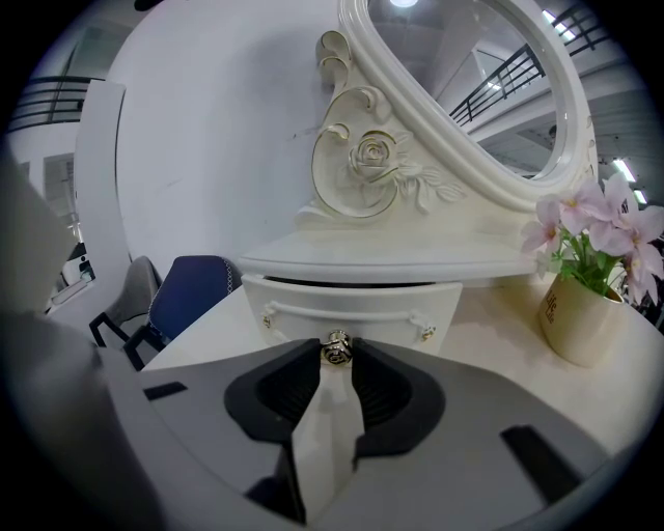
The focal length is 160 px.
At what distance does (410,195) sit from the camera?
0.190 m

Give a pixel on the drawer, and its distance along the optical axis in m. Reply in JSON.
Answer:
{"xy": [353, 306], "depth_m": 0.106}

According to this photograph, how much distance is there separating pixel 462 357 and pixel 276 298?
18.3 centimetres

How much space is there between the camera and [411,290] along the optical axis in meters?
0.103

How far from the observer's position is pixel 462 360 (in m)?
0.114

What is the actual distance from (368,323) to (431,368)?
0.052 meters

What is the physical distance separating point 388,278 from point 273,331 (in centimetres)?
10.4

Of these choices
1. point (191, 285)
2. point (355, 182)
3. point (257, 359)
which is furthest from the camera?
point (191, 285)

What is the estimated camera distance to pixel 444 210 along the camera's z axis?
0.614 feet

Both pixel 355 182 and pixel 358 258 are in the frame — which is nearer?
pixel 358 258

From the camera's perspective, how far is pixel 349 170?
0.633 ft

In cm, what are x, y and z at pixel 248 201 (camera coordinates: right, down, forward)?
(-17.0, -12.1, 27.1)

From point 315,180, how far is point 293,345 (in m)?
0.198

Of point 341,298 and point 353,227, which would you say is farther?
point 353,227

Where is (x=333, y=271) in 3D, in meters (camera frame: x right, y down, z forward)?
(-0.001, 0.004, 0.099)

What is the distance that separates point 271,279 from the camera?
11.9 cm

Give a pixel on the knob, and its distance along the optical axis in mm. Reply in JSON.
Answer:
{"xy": [335, 351], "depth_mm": 102}

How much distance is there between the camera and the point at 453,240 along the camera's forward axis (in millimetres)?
154

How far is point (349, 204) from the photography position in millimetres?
209
